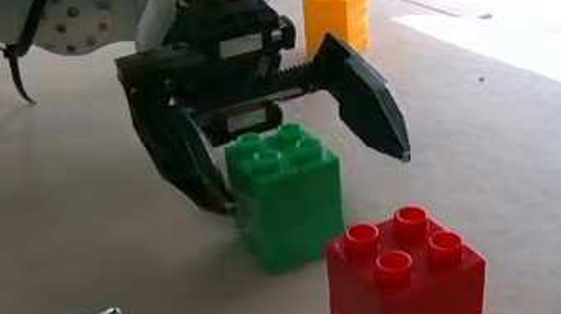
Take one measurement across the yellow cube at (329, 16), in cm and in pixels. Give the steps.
True span ≈ 4.0 cm
Edges: (304, 18), (368, 14)
Apparent span = √((368 − 304)² + (18 − 14)²) = 64 px
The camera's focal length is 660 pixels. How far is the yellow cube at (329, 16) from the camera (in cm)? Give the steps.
Distance from the camera = focal length × true span / apparent span = 660 × 4.0 / 64 = 41.2 cm
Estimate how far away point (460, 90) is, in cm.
34.6
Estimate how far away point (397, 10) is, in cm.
49.0
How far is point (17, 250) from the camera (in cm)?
25.8
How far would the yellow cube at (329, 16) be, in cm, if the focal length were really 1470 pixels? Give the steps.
Distance from the camera = focal length × true span / apparent span = 1470 × 4.0 / 64 = 91.9 cm
